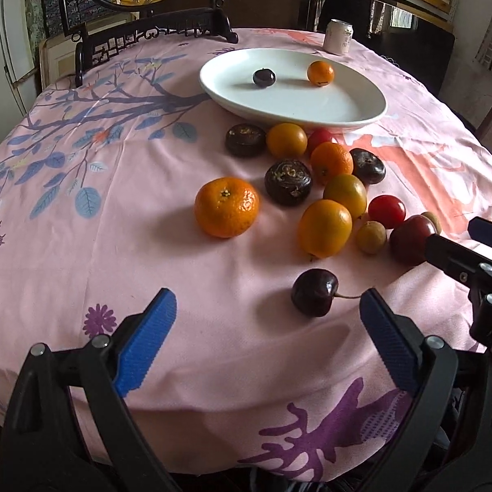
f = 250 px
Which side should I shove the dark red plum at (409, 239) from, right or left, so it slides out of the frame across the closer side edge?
Left.
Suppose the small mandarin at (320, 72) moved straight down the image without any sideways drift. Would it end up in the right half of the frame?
Yes.
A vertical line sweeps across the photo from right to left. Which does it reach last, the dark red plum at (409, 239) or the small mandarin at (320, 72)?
The small mandarin.
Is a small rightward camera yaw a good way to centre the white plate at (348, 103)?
Yes.
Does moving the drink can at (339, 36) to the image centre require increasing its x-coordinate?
No.
